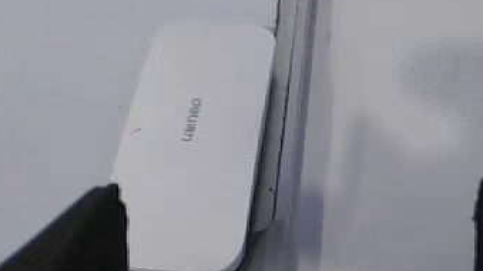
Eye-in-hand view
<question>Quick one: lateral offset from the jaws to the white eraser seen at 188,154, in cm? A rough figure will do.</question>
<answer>Should be 4 cm left.</answer>
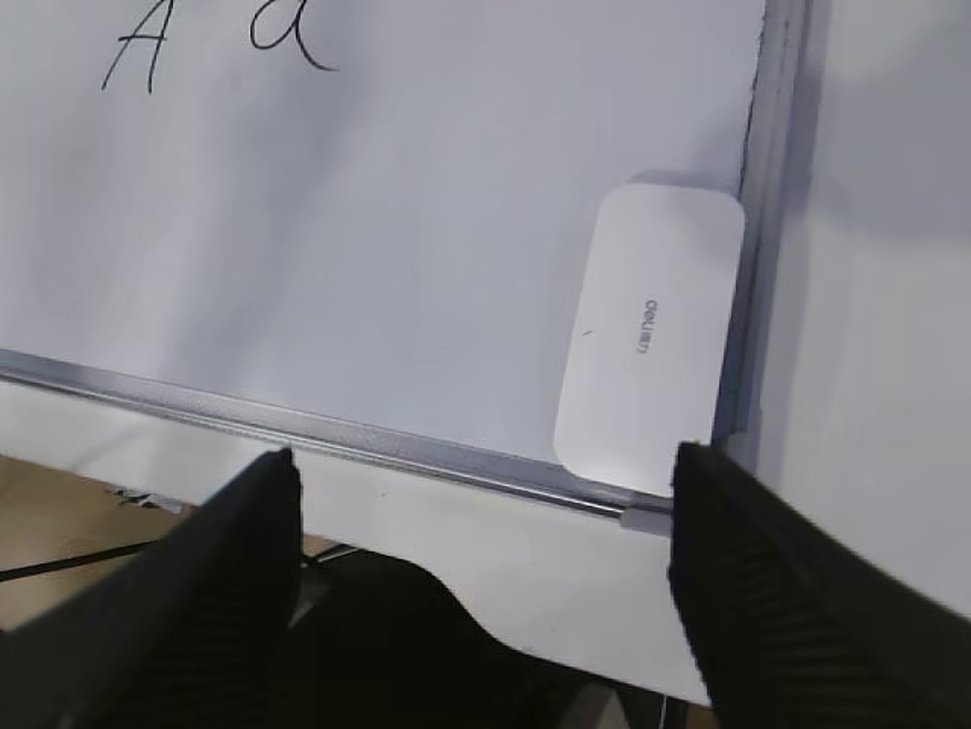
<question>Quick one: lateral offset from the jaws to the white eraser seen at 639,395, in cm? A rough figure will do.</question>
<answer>Should be 7 cm right.</answer>
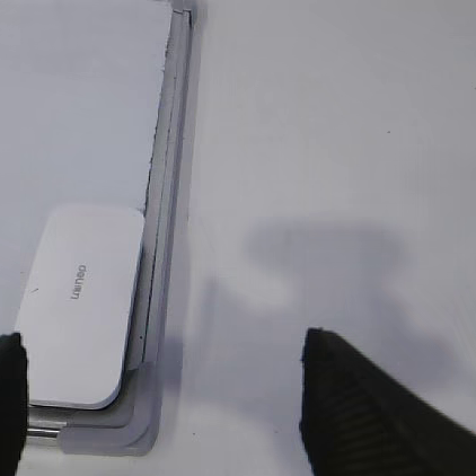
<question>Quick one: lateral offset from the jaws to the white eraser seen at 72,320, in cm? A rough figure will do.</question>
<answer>Should be 5 cm left.</answer>
